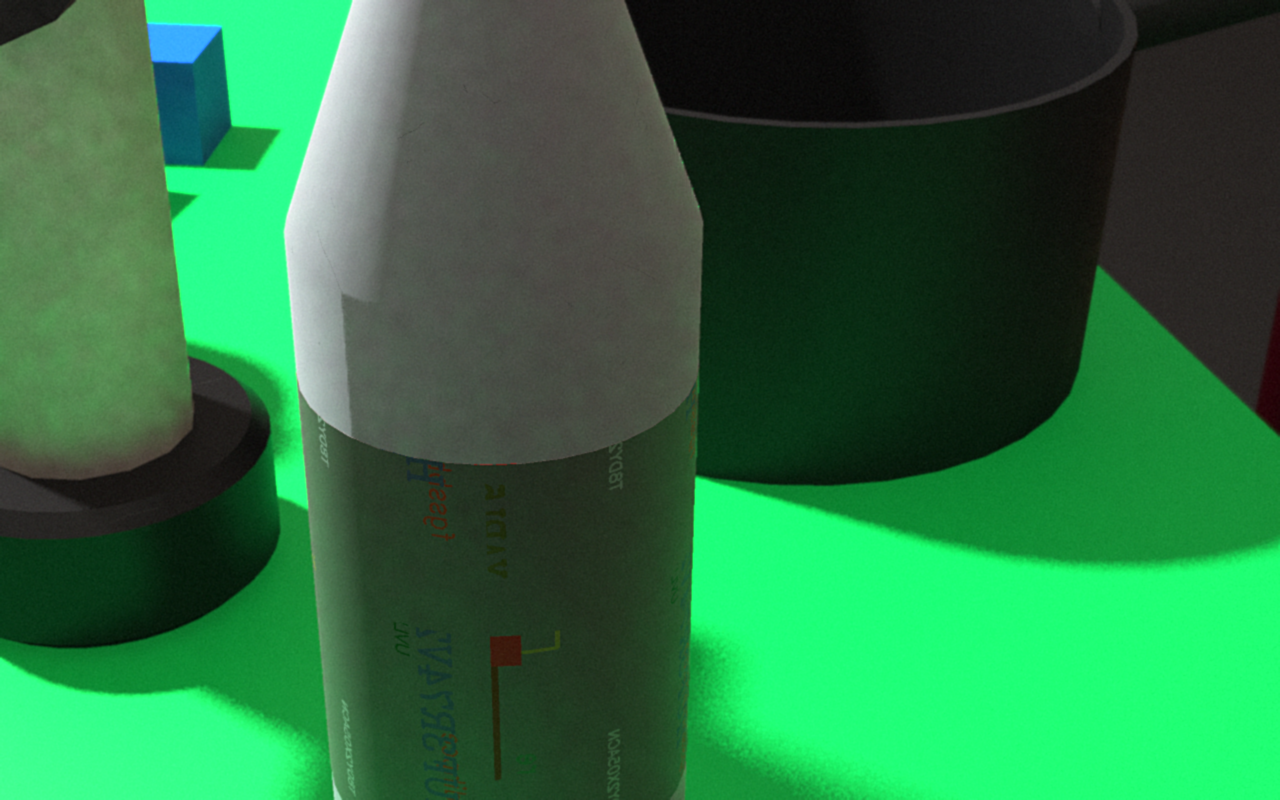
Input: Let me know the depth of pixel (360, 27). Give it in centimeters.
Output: 25.4
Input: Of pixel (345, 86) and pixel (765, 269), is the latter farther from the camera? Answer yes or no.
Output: Yes
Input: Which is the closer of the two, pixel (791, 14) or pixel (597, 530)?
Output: pixel (597, 530)
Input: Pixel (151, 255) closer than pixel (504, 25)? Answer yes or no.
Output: No
